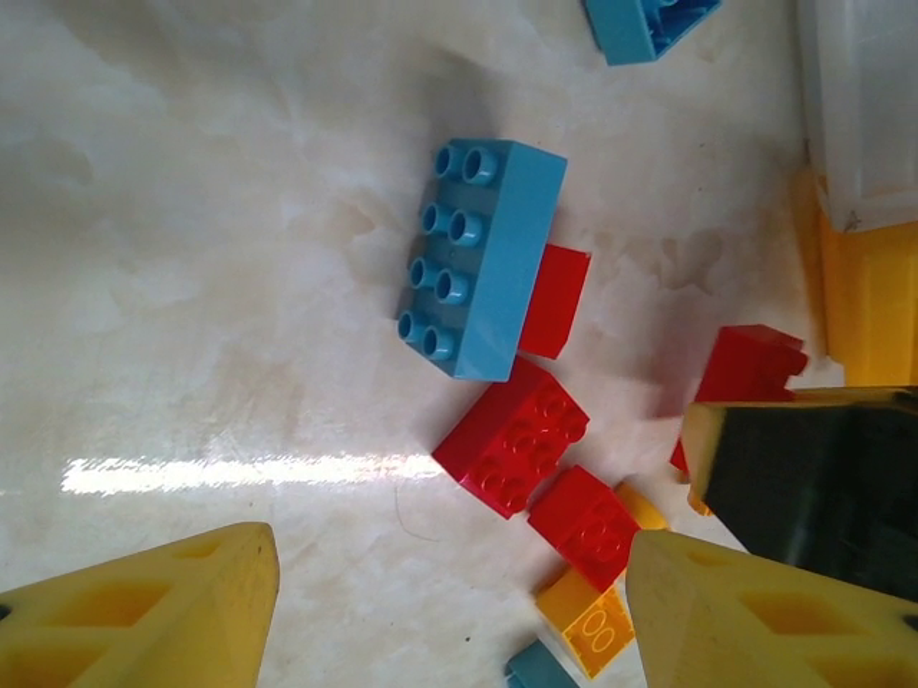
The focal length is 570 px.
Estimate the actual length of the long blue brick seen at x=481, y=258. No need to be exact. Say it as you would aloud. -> Six centimetres
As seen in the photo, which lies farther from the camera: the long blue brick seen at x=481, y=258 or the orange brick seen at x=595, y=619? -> The orange brick
